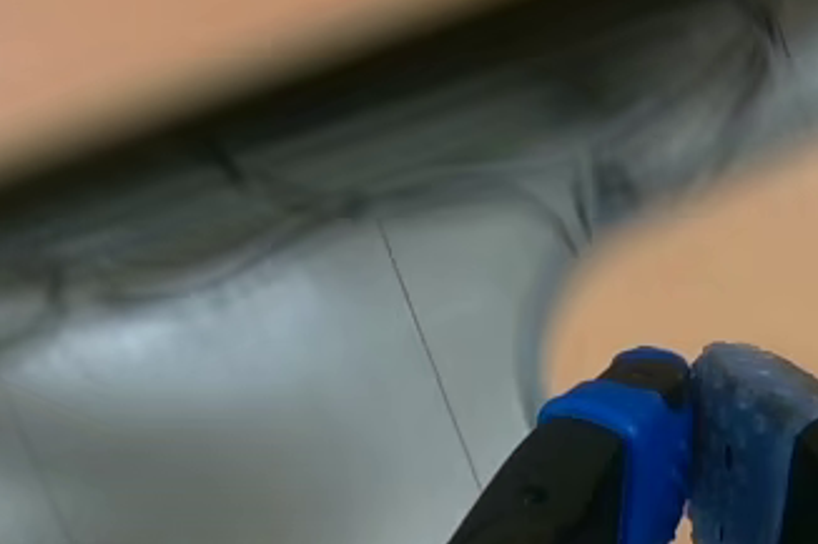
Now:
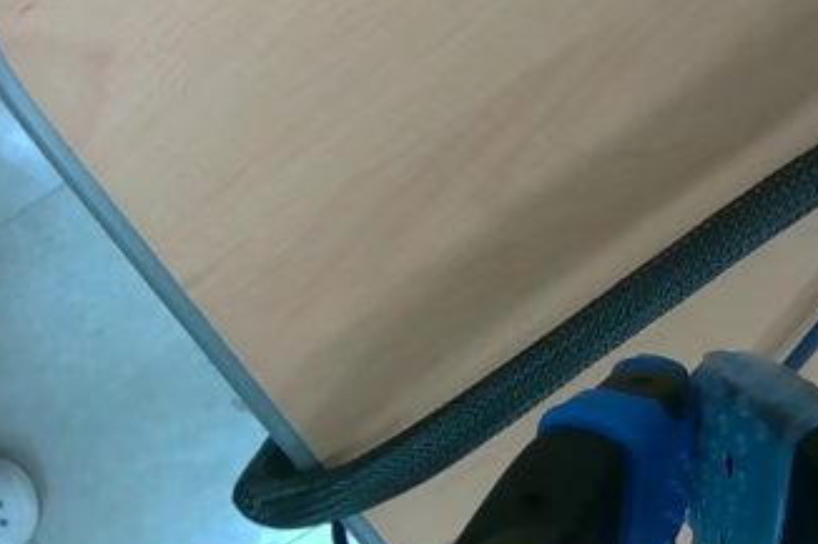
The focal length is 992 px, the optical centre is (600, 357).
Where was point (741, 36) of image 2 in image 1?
out of view
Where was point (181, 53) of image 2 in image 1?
hidden
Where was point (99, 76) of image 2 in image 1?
hidden
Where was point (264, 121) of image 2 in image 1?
hidden
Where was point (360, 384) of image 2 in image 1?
out of view
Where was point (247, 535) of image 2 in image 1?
out of view
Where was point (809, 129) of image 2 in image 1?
out of view
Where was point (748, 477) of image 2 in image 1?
on the gripper
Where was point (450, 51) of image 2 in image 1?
out of view
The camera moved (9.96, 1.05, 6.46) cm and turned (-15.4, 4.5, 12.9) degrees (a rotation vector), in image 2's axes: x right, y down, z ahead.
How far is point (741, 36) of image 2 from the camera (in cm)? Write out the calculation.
Same point in image 1: out of view, so can't triangulate
Depth ≈ 25.4 cm
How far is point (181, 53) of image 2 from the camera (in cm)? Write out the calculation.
Same point in image 1: hidden, so can't triangulate
Depth ≈ 23.8 cm
